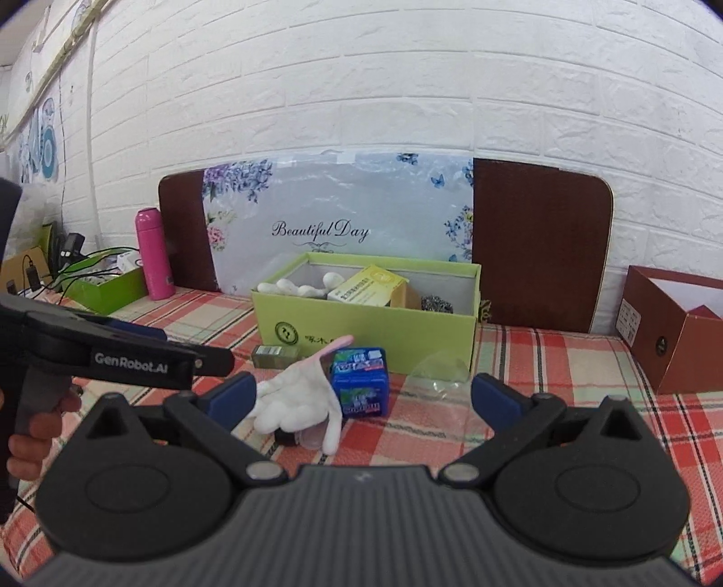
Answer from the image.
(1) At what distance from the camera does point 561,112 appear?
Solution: About 364 mm from the camera.
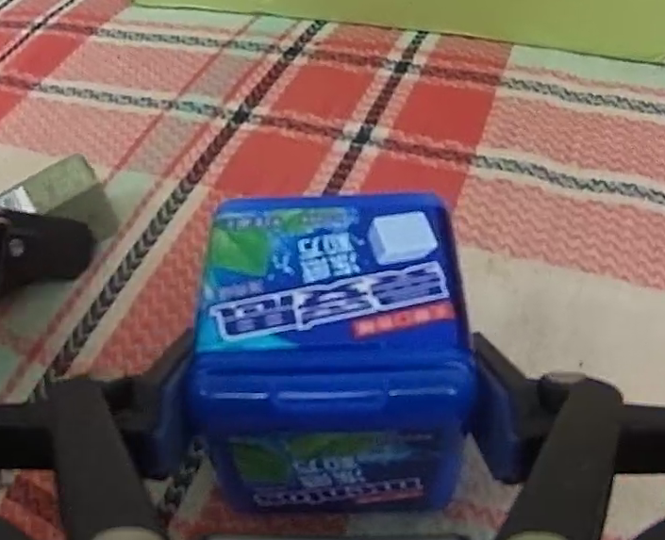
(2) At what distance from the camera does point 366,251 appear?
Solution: About 128 mm from the camera.
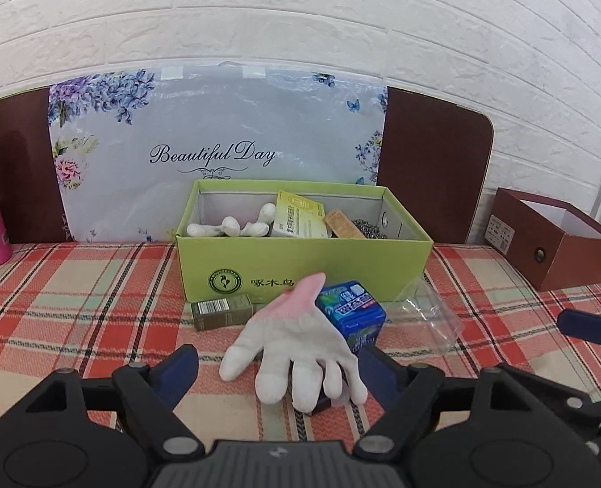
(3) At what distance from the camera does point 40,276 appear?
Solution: About 355 mm from the camera.
